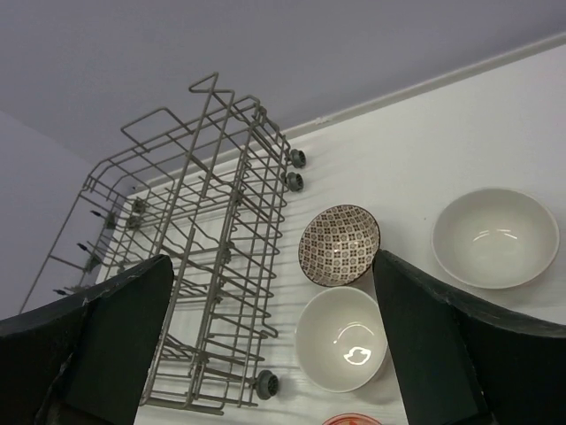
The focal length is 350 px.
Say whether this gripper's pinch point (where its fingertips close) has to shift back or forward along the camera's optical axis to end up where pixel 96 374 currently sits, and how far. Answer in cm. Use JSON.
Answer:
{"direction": "back", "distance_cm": 6.0}

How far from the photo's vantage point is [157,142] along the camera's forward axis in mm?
741

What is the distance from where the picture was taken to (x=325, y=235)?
508mm

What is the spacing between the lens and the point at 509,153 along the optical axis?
0.442 m

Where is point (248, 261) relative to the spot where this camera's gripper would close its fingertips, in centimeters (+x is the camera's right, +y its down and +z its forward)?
(-5.5, 5.7, 42.7)

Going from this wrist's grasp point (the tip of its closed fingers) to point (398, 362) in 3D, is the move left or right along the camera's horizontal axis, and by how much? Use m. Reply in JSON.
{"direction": "right", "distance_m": 0.044}

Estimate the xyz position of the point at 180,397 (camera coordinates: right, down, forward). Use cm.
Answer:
(-16.4, 28.7, 54.7)

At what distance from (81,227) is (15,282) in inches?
7.57

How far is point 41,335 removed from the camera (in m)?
0.069

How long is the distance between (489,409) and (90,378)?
0.091 metres

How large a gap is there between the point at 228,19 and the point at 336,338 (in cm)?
47.9

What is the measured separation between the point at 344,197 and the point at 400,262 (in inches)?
17.27

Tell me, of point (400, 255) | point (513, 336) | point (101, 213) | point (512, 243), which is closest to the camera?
point (513, 336)

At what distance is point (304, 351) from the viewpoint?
420mm

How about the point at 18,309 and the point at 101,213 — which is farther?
the point at 101,213

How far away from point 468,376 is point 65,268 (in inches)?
37.57

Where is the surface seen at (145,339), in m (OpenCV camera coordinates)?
(-0.048, 0.043, 0.119)

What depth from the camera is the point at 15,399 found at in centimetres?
6.4

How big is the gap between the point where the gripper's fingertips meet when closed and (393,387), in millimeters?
326

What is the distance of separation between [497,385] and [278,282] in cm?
49.6

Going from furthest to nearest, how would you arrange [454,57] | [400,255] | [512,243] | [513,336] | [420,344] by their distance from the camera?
[454,57] → [400,255] → [512,243] → [420,344] → [513,336]

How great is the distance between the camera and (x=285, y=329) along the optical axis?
50.5 centimetres

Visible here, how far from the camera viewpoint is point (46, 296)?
789 millimetres

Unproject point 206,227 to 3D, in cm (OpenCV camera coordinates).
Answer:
(-15.3, 2.5, 68.2)

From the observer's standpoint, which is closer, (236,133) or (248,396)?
(248,396)

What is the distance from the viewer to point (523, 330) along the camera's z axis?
6.4 cm

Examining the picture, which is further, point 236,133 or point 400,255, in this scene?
point 236,133
